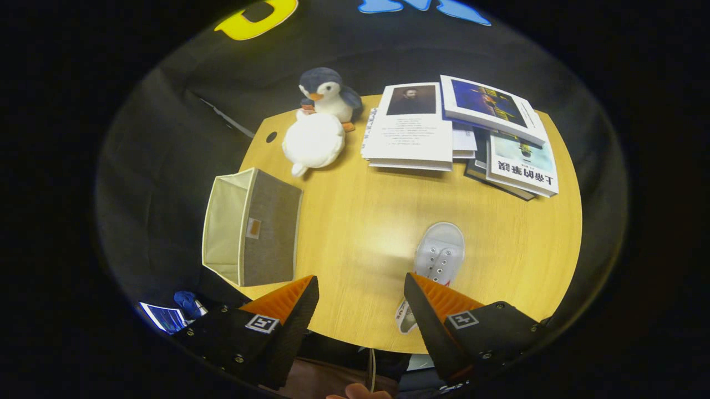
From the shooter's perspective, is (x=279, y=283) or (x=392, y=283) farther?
(x=279, y=283)

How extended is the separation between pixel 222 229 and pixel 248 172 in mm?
218

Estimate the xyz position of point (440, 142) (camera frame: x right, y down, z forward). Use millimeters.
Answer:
(134, -125, 268)

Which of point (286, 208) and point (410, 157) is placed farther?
point (286, 208)

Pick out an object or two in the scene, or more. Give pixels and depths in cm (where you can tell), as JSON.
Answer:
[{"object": "worktop", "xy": [355, 221], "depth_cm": 39.5}, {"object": "white book", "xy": [524, 166]}, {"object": "plush penguin", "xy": [327, 93], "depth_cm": 33.1}]

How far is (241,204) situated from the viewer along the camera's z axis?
18.07 inches

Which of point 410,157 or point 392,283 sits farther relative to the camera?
point 392,283

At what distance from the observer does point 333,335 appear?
0.334 meters

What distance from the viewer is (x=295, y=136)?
37.7 centimetres

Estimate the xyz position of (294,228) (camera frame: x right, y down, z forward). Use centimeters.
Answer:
(-16.4, 6.3, 43.0)

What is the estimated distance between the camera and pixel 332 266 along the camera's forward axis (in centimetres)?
38.4

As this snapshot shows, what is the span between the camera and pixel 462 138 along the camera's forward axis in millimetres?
276

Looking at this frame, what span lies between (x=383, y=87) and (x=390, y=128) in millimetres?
309

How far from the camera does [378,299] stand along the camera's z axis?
13.06 inches

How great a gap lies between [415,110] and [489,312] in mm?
391

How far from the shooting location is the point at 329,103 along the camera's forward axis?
1.215ft

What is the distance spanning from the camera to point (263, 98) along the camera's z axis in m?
0.597

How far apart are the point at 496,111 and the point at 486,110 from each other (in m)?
0.024
